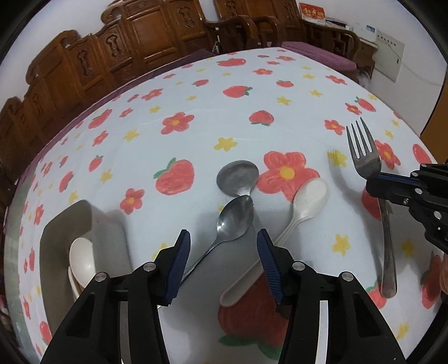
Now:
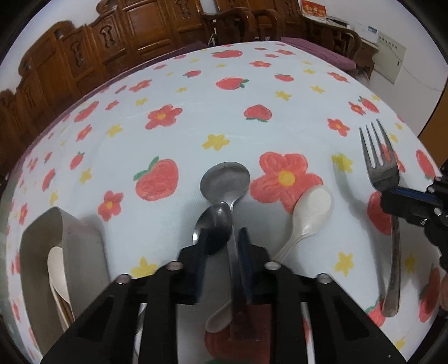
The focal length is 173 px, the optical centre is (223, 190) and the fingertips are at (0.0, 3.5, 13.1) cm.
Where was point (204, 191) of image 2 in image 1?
[220, 185]
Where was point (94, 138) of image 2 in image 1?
[112, 143]
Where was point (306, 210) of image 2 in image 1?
[304, 198]
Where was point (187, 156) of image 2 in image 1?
[201, 156]
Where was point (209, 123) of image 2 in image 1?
[219, 127]
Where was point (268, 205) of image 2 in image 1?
[271, 195]
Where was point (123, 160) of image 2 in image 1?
[142, 161]
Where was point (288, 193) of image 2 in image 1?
[289, 185]
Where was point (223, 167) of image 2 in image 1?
[236, 165]
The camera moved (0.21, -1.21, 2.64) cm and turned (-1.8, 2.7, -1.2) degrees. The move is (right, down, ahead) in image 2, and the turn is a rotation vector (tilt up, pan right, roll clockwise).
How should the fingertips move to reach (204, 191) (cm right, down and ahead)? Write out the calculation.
Same point in image 1: (220, 185)
Lens distortion: small
With the camera's turn undone = (220, 185) rotated by (1.8, -2.7, 1.2) degrees = (212, 179)
Parallax in y = 179 - 191 = -12 px
Pixels from centre = 179 - 190 = -11 px
Depth = (focal length × move down - pixels from centre × move ahead) / parallax = (173 × (-1.21) - (-11) × 2.64) / (-12) = (-209.33 - (-29.04)) / (-12) = -180.29 / (-12) = 15.0 cm
Right of the camera = (x - centre x) × depth / focal length = (204 - 223) × 15.0 / 173 = -1.6 cm
Down from the camera = (y - centre y) × depth / focal length = (191 - 190) × 15.0 / 173 = 0.1 cm
Offset = (right, down, depth) - fingertips = (-1.6, 0.1, 15.0) - (0.0, 3.5, 13.1) = (-1.6, -3.4, 1.9) cm
Is that point where the fingertips would close? no
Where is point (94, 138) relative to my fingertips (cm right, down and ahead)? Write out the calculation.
Same point in image 1: (112, 143)
Lens distortion: too large to triangulate
Depth by eye ≈ 21.9 cm
Right of the camera ≈ -21.6 cm
Down from the camera ≈ -8.6 cm
Offset = (right, down, depth) - fingertips = (-21.6, -8.6, 21.9) - (0.0, 3.5, 13.1) = (-21.6, -12.1, 8.8) cm
Is that point where the fingertips would close? no
